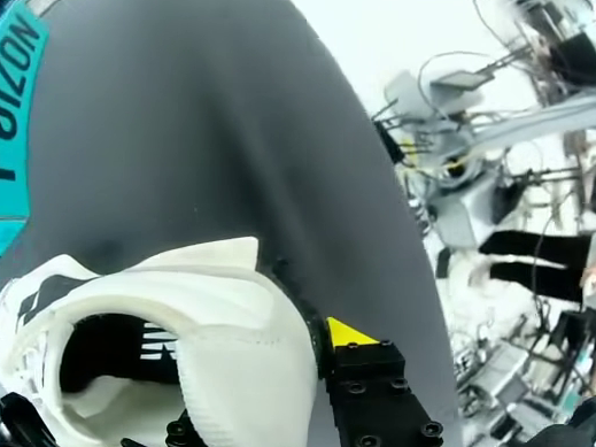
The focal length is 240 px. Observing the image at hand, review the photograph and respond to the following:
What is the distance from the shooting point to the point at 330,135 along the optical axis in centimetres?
22.1

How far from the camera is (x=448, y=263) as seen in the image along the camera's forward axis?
109.2 centimetres

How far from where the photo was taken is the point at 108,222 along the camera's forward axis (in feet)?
0.614

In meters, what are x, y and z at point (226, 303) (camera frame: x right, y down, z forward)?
(-0.026, 0.029, 0.081)

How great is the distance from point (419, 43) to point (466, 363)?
2176mm

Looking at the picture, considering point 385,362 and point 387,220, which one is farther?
point 387,220

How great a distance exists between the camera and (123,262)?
0.190 meters

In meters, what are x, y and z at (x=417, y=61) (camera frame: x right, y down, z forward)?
(0.696, -0.973, 1.077)

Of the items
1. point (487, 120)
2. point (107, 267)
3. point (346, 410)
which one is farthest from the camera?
point (487, 120)

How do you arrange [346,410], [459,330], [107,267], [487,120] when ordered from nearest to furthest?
[346,410]
[107,267]
[487,120]
[459,330]

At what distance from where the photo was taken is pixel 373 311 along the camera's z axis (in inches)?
9.08

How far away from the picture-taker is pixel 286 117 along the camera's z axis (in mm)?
214

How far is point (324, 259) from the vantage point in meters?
0.222

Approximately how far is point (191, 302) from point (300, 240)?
0.482 feet

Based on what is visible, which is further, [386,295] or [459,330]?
[459,330]

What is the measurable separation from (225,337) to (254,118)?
0.194 m

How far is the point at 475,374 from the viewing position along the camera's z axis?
3.662ft

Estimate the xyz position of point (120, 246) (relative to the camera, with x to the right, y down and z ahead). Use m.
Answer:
(-0.174, 0.021, 0.190)

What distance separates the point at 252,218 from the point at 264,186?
3.0cm

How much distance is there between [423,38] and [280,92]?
65.26 inches

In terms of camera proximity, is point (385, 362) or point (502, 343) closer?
point (385, 362)

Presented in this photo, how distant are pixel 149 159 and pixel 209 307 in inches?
7.25

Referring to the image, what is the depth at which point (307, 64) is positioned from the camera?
0.217 meters
